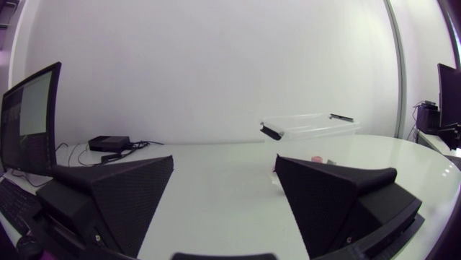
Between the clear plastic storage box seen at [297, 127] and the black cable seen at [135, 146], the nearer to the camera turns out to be the clear plastic storage box.
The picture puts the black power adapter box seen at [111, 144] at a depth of 68.6cm.
